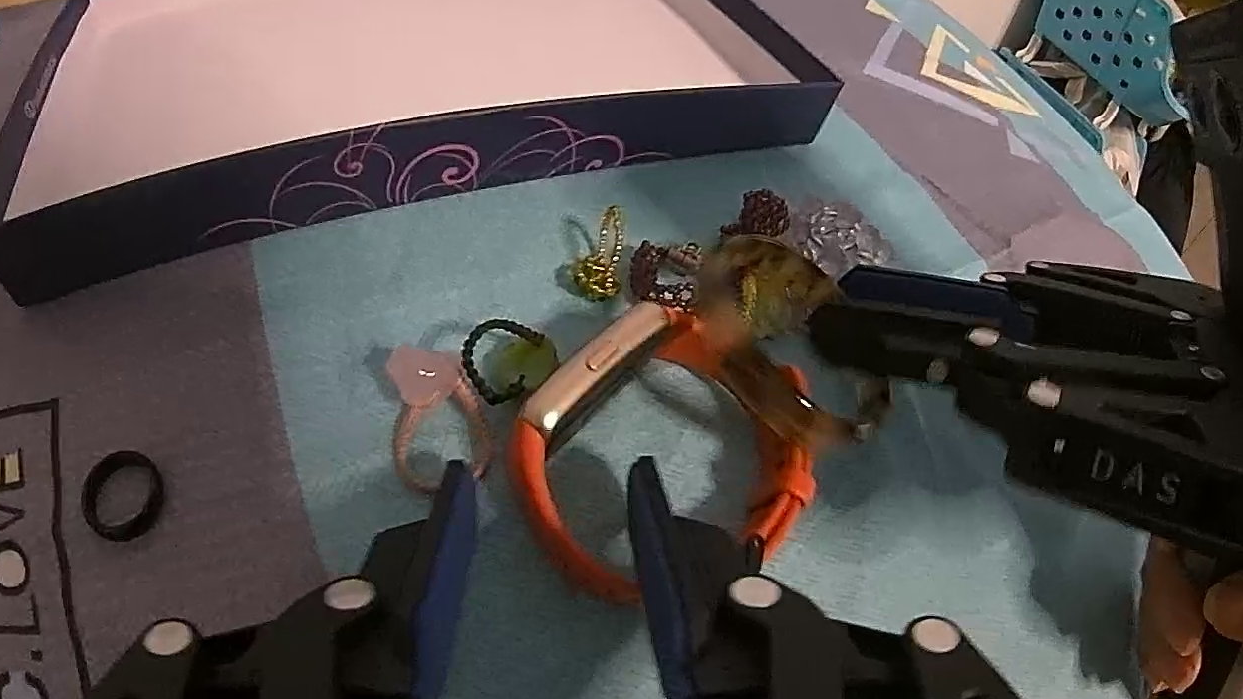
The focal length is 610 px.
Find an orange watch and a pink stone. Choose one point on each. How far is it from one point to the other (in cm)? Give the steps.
Orange watch: at (652, 330), depth ≈ 13.3 cm
Pink stone: at (425, 374), depth ≈ 14.2 cm
Difference across the image ≈ 5.3 cm
Depth difference = 14.2 − 13.3 = 0.9 cm
Total distance = √(difference across the image² + depth difference²) = √(5.3² + 0.9²) = 5.4 cm
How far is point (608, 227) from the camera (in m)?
0.18
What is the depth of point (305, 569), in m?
0.11
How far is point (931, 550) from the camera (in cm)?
13.1
